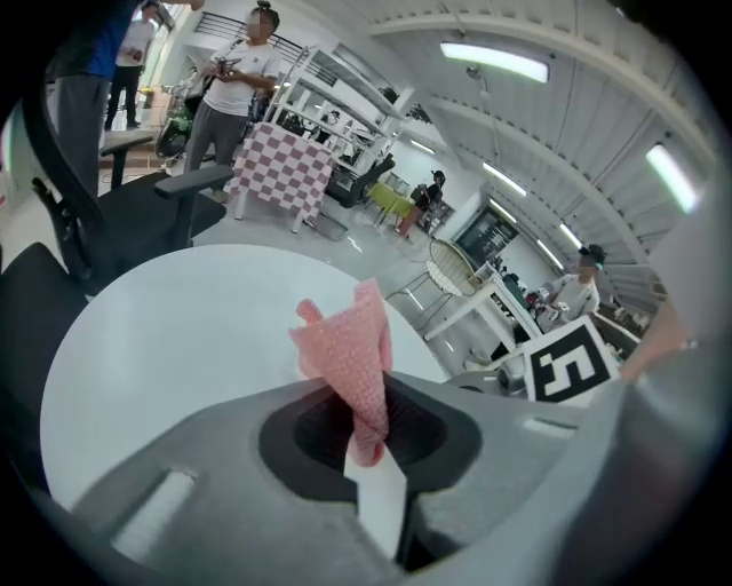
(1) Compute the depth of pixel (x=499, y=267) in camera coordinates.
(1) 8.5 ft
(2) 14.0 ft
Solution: 2
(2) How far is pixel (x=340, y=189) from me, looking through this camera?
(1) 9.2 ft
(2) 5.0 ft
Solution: 2
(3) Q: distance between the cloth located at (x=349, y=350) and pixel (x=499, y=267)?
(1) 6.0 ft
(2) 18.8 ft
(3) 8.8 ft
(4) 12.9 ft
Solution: 2
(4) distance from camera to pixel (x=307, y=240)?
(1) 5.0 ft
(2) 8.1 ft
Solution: 1
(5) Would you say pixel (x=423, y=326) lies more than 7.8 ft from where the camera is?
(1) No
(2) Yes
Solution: 1
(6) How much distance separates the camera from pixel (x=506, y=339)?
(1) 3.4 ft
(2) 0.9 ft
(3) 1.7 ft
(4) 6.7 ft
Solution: 1
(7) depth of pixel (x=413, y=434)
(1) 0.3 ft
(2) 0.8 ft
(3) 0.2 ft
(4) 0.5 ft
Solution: 3
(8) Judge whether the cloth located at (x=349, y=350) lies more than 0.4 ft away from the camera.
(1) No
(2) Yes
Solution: 1
